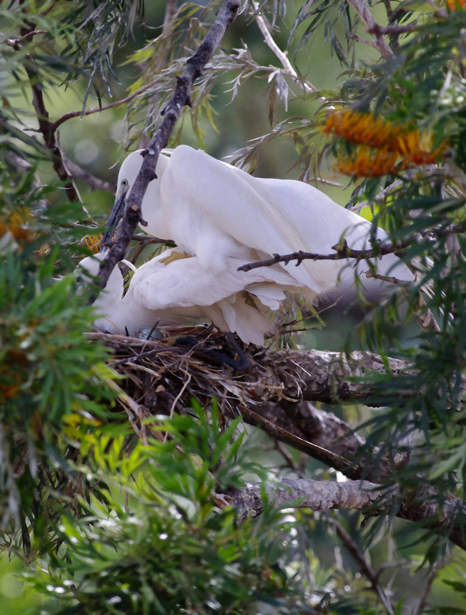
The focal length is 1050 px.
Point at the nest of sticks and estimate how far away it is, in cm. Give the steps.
Position in the image: (197, 375)
Edge pixels: (110, 366), (298, 381)
Apparent size = sqrt((298 - 110)^2 + (381 - 366)^2) = 189 px
Physical size: about 31.0 cm
Distance from the camera = focal length * physical size / apparent size = 1050 * 31.0 / 189 = 172.2 cm
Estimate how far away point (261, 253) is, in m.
1.734
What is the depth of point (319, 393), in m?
1.926
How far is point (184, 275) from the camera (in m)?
1.715
